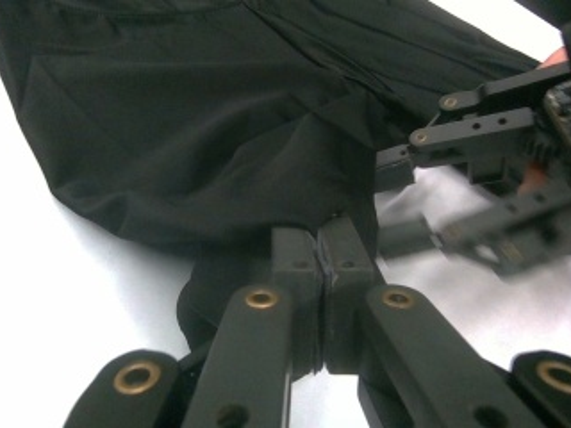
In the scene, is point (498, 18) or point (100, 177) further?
point (498, 18)

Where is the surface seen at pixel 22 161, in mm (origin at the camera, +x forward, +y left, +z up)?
(170, 120, 24)

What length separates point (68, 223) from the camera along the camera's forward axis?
0.528 ft

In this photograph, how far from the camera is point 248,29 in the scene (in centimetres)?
26.7

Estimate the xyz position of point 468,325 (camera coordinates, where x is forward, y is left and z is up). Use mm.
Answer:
(193, -89, -55)

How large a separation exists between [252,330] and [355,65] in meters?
0.255

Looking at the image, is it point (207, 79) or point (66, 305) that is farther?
point (207, 79)

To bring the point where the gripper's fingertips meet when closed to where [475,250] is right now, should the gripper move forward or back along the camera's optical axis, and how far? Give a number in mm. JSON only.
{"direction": "forward", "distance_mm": 26}

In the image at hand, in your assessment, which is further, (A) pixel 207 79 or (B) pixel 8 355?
(A) pixel 207 79

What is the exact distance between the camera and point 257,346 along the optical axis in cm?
6.0

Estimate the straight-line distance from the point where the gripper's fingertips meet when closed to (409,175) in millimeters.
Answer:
97

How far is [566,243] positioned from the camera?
0.433ft

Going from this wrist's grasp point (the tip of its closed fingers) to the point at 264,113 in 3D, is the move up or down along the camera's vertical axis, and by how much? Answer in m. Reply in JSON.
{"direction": "up", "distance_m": 0.063}

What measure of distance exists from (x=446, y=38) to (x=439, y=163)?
0.212m

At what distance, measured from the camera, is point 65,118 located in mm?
182

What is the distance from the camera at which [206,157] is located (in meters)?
0.186

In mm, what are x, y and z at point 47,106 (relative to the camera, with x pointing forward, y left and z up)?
(183, 117, 53)

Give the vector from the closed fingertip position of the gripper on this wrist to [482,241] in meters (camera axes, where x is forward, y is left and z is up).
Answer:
(0.024, -0.063, -0.003)

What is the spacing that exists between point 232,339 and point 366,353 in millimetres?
27

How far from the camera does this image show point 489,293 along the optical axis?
0.207 metres

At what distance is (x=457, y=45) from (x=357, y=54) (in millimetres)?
109

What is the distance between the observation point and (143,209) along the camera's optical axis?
0.158m

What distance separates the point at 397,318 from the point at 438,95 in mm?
264

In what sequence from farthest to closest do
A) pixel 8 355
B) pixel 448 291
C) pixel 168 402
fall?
pixel 448 291 → pixel 8 355 → pixel 168 402

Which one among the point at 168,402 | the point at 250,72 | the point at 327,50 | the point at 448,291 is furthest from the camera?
the point at 327,50

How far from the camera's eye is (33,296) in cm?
14.2

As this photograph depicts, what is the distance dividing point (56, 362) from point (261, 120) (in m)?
0.148
